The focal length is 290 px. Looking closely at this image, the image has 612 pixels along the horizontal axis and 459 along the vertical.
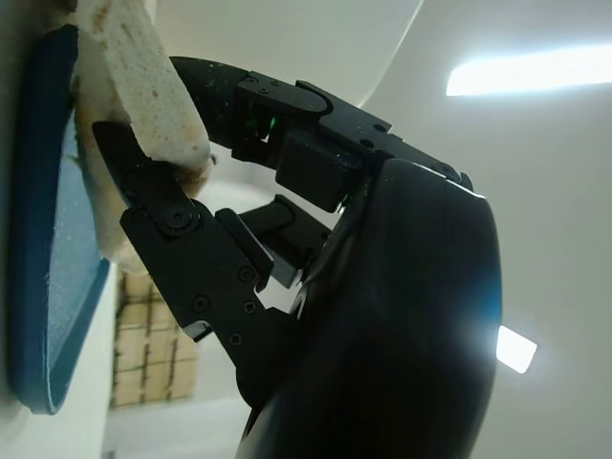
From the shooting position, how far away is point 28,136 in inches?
3.40

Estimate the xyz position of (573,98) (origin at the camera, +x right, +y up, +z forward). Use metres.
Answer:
(1.395, 0.647, 1.410)

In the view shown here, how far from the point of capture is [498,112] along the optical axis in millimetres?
1800

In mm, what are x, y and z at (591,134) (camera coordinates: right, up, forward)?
(1418, 441, 1342)

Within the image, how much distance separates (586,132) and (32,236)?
6.617ft

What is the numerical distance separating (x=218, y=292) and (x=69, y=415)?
0.915ft

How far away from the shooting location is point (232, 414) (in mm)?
3311

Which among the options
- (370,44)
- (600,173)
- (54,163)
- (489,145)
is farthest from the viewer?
(489,145)

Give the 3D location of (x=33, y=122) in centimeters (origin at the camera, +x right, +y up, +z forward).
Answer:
(-8.0, 3.1, 8.6)

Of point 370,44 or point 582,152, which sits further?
point 582,152

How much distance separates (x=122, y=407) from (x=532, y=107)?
13.436 ft

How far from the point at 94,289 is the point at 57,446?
0.384ft

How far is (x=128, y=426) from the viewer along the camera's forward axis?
2807mm

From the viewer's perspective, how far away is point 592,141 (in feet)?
4.403

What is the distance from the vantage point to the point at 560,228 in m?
1.486

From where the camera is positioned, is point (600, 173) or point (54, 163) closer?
point (54, 163)

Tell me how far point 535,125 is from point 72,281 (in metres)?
2.131

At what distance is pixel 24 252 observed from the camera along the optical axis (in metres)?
0.096

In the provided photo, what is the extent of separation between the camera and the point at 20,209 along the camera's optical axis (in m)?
0.092

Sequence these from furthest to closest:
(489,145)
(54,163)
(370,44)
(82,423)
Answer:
(489,145), (82,423), (370,44), (54,163)

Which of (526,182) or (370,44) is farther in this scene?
(526,182)

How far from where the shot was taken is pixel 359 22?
161 mm

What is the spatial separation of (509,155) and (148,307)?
10.977 feet
